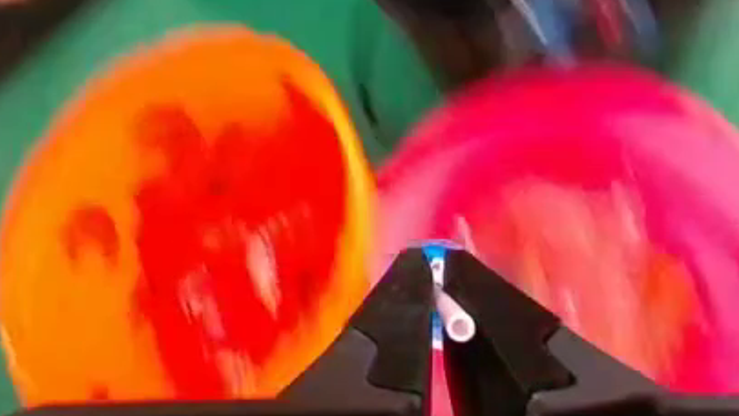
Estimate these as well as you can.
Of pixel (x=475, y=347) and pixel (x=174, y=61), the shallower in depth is pixel (x=475, y=347).
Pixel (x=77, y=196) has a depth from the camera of 30.1 cm.
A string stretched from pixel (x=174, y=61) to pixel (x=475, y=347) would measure 26.0 cm.
